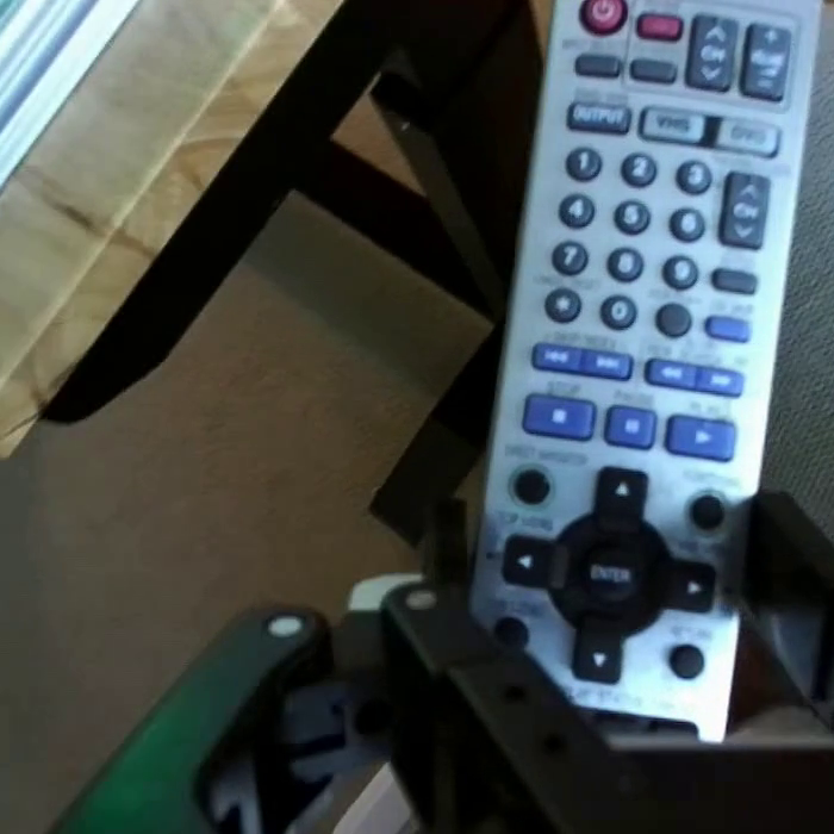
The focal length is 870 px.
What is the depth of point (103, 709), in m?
1.243
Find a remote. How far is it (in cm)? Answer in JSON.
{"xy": [678, 79], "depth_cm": 17.0}
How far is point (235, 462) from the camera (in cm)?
124.8
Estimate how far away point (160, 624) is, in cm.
124.2
